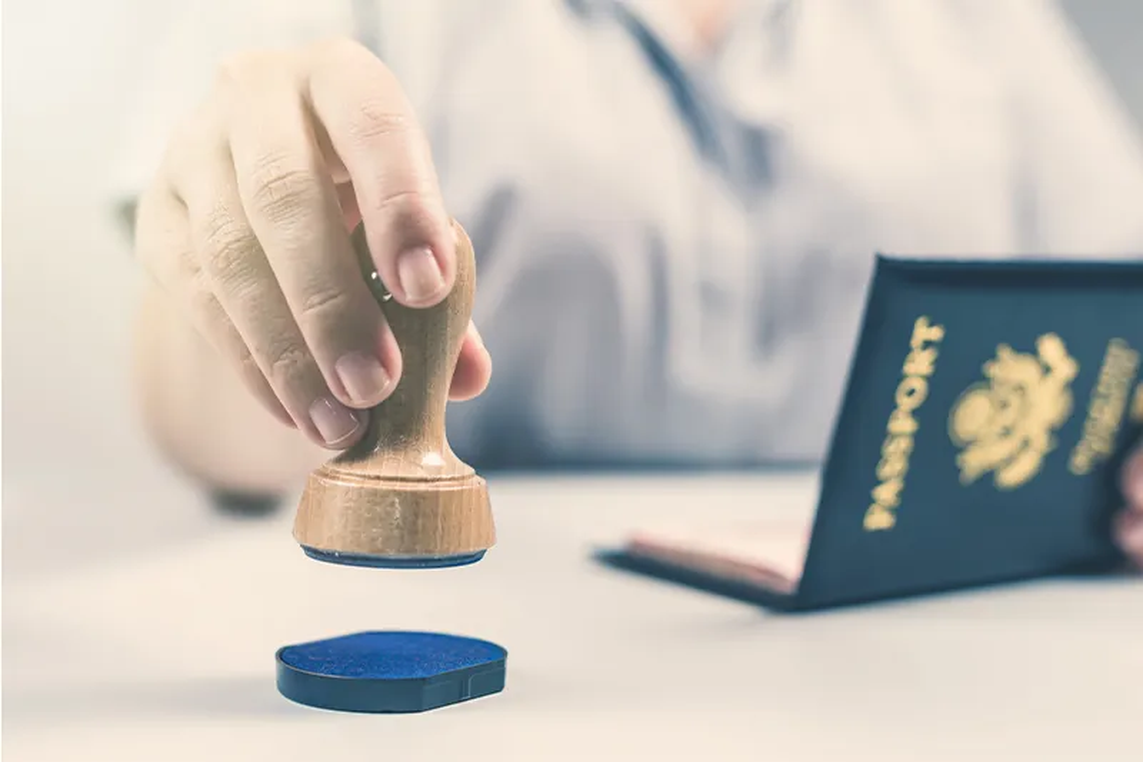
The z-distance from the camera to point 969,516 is 0.670 m.
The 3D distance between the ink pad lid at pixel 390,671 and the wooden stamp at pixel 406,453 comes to 0.060 m.
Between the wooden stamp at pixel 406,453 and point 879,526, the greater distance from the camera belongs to point 879,526.
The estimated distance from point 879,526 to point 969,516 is 0.050 m.
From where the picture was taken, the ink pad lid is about 0.507 m away.
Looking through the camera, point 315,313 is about 0.479 m away.
